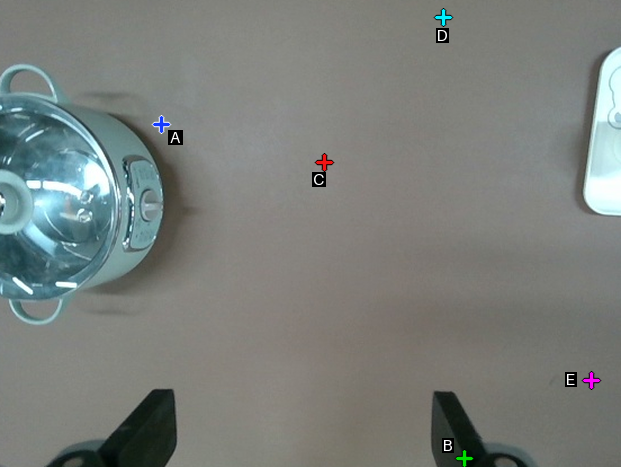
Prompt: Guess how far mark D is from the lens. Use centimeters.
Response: Approx. 58.6cm

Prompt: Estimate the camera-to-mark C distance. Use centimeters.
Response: Approx. 62.1cm

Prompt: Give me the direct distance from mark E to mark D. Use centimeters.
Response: Approx. 56.1cm

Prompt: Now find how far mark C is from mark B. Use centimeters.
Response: Approx. 53.6cm

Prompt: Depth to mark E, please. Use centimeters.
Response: Approx. 61.6cm

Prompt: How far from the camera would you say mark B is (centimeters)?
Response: Approx. 10.9cm

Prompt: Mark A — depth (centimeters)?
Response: Approx. 63.7cm

